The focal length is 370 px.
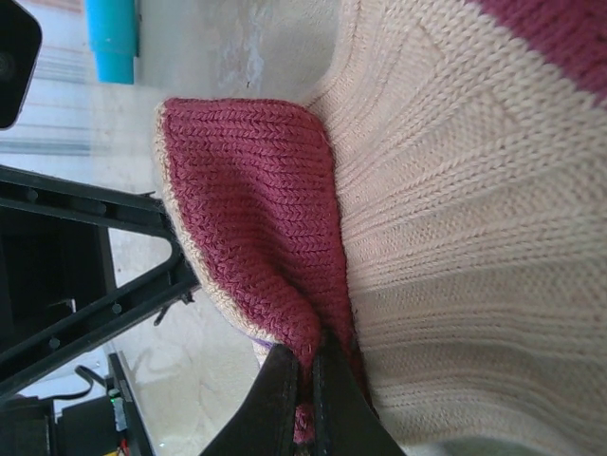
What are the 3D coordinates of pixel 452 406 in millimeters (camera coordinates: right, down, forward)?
(30, 35, 73)

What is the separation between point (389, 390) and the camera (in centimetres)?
8.7

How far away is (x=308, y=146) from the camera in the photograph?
0.294 ft

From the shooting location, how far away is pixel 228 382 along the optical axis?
0.180 metres

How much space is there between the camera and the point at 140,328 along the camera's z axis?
351 millimetres

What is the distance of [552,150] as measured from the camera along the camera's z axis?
0.052 m

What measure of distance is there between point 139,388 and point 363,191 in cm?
38.9

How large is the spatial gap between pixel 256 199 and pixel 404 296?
0.130 feet

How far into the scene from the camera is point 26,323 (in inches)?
4.18

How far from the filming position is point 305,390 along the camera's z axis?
7.7cm

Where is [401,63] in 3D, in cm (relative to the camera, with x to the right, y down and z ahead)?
(2.1, -3.4, 7.8)

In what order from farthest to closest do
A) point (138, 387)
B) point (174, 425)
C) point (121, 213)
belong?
point (138, 387) > point (174, 425) > point (121, 213)

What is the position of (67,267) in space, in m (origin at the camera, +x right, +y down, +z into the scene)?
(-0.077, 0.014, 0.122)

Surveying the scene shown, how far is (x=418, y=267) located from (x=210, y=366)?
15.9 cm

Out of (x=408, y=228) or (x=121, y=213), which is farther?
(x=121, y=213)

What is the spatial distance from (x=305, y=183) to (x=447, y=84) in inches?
1.42

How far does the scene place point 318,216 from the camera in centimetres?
8.9

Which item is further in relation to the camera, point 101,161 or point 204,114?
point 101,161

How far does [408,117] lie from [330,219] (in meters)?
0.030

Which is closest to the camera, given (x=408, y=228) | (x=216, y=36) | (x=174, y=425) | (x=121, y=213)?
(x=408, y=228)

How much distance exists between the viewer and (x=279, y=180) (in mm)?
86

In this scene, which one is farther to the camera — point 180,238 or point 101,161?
point 101,161

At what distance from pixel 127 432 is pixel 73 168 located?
0.416 metres
